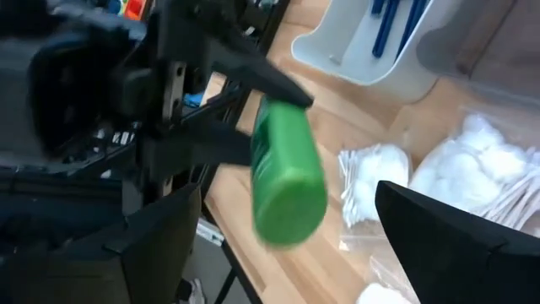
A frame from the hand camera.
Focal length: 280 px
Width of the bottle please.
[A] 2.3 in
[B] 1.1 in
=> [B] 1.1 in
How far away from the viewer does the bottle sit?
[A] 7.3 in
[B] 3.4 in
=> [B] 3.4 in
